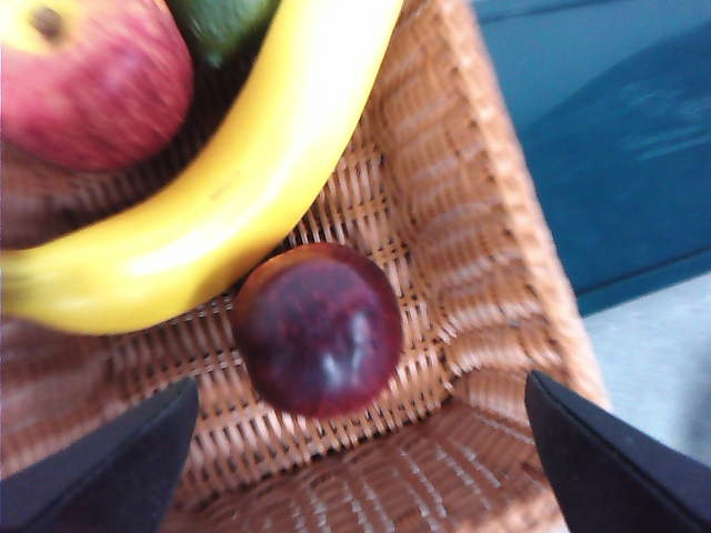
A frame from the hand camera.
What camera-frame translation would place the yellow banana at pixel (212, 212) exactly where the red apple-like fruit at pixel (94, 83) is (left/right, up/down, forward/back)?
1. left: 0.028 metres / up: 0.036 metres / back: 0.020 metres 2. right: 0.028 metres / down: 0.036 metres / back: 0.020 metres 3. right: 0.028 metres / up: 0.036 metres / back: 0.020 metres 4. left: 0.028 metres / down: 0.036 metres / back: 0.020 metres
1
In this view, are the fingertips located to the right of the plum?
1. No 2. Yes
2
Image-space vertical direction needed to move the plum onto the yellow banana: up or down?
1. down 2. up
2
